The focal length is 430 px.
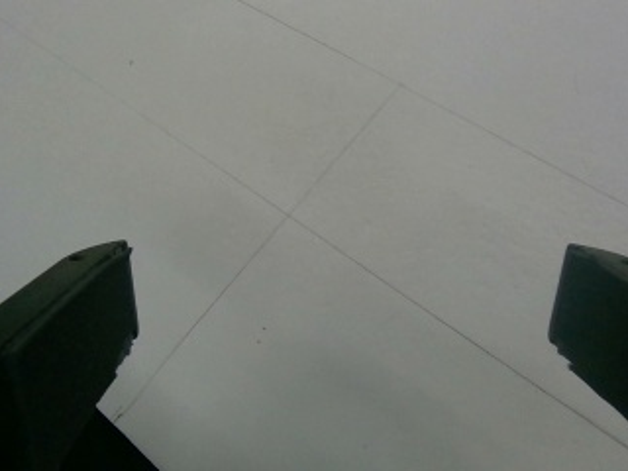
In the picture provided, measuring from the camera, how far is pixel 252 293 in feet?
0.594

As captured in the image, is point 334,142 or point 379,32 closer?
point 334,142

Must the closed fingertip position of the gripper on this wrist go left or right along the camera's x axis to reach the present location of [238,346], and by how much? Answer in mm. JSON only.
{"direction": "left", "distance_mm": 36}

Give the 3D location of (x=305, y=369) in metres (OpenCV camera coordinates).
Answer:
(-0.004, 0.053, 0.169)

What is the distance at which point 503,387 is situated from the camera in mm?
166

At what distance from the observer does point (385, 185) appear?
0.656 ft

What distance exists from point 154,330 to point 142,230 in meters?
0.047

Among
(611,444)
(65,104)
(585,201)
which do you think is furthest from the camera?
(65,104)

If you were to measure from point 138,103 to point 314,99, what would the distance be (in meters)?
0.092

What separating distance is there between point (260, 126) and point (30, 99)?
0.126 meters

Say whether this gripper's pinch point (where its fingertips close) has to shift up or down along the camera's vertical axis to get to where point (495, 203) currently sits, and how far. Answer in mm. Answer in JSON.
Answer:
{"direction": "up", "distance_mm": 21}

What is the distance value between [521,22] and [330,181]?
0.145 meters

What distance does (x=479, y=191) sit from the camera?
198 millimetres

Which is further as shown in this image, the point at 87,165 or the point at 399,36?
the point at 399,36

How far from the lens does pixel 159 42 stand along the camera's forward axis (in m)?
0.236

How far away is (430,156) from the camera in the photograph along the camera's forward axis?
0.673ft

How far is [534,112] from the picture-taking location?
8.43 inches

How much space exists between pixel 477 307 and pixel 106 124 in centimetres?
19.8

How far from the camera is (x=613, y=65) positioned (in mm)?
225

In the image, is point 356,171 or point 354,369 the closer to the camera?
point 354,369

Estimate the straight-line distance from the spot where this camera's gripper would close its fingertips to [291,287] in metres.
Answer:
0.073

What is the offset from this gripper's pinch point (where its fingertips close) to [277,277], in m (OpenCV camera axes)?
(-0.021, 0.012, 0.071)

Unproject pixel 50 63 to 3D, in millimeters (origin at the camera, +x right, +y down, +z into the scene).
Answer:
(-147, -96, 231)

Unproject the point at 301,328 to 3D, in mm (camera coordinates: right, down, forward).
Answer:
(-5, 38, 175)

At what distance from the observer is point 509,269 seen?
18.4 centimetres

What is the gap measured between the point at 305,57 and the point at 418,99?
0.213ft

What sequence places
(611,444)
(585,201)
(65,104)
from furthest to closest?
(65,104)
(585,201)
(611,444)
